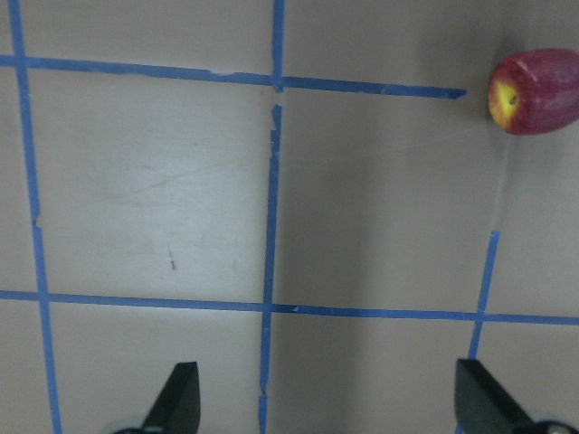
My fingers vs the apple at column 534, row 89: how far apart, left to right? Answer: 19.2 cm to the right
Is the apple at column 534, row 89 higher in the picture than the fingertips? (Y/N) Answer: Y
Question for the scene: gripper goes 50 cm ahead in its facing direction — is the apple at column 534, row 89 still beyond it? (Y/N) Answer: N
